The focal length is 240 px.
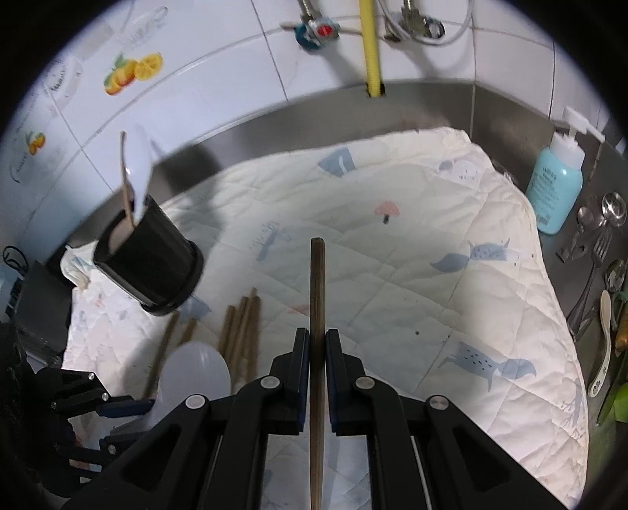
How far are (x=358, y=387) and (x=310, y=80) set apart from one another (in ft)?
1.133

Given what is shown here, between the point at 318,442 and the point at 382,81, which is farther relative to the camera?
the point at 382,81

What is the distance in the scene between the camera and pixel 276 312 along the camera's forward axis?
0.220 m

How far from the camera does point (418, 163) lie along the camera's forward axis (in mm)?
280

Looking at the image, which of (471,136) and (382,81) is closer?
(382,81)

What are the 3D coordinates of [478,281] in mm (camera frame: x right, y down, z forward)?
(149, 10, 183)

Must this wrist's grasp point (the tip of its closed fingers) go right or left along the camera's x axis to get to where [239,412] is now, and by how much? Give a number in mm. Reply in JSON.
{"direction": "left", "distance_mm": 25}

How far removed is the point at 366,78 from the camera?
0.817 feet

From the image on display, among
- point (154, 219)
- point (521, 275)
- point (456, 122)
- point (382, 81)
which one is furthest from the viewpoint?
point (456, 122)

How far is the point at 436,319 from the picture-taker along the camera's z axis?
0.178 m

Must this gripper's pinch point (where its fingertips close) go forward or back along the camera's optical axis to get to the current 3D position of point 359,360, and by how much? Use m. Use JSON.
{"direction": "back", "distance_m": 0.031}

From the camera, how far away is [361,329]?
0.192 metres

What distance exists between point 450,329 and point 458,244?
90 millimetres

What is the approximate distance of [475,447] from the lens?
1.74 inches

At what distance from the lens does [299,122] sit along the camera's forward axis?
0.277 meters

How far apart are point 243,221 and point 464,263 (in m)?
0.268

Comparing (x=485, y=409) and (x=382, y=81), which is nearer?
(x=485, y=409)

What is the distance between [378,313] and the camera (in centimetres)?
19.6

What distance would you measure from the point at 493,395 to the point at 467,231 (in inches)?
6.34

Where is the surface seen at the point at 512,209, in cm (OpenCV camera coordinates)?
(20.7, -6.5, 18.5)

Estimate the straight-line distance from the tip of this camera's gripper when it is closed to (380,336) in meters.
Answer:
0.077

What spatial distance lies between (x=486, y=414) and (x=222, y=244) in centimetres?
33.5

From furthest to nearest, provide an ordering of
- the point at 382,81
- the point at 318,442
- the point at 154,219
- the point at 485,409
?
the point at 382,81
the point at 154,219
the point at 485,409
the point at 318,442

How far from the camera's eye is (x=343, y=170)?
0.972ft

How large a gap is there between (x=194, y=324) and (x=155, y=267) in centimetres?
7.6

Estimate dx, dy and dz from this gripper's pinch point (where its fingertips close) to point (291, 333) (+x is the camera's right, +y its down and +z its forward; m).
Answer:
(-0.021, 0.018, 0.076)

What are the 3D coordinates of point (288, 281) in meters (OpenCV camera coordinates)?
(-0.026, 0.011, 0.237)
